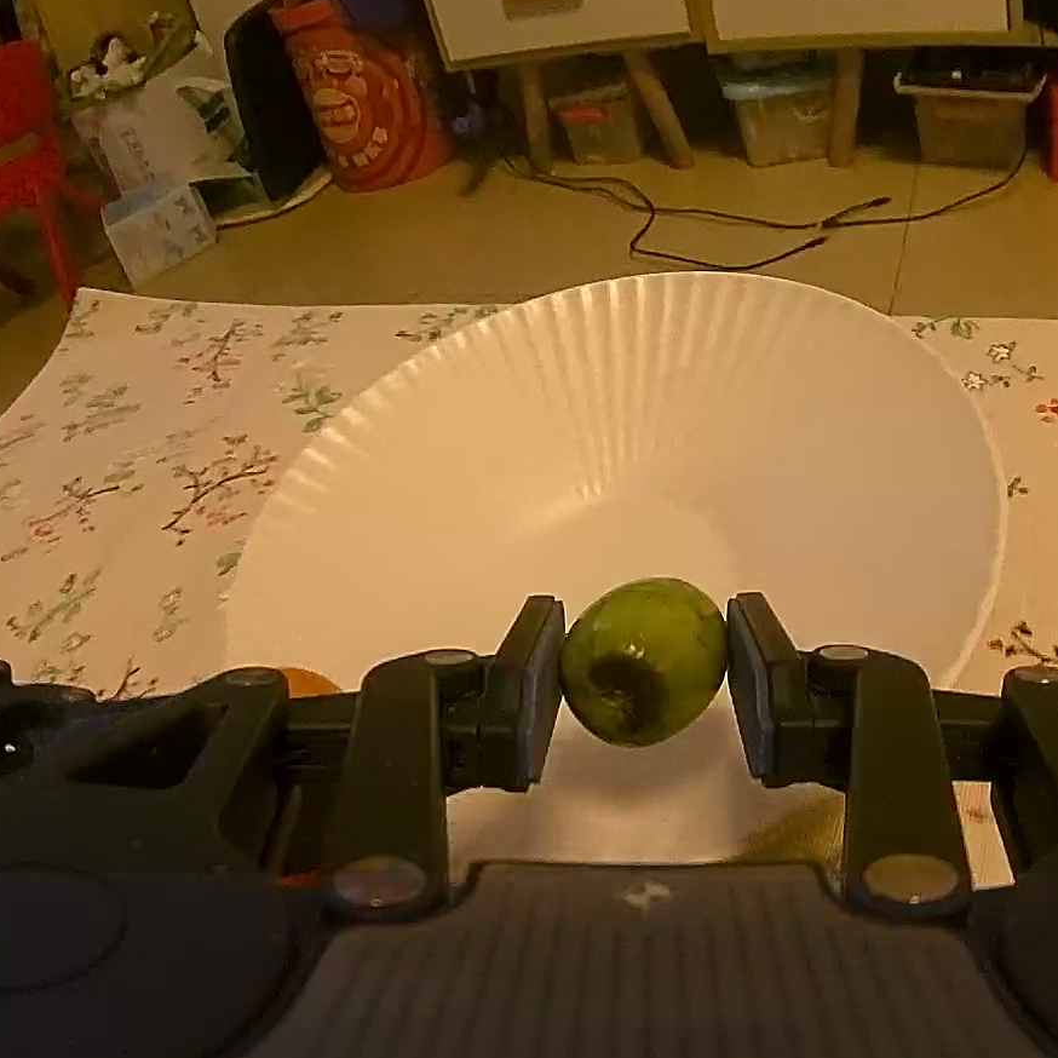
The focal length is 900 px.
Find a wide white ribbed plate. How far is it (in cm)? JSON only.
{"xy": [726, 433], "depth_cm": 27.7}
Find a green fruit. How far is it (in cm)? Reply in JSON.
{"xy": [639, 663], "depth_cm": 13.0}
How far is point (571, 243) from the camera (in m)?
1.131
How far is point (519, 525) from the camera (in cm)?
27.8
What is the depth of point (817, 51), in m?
1.089
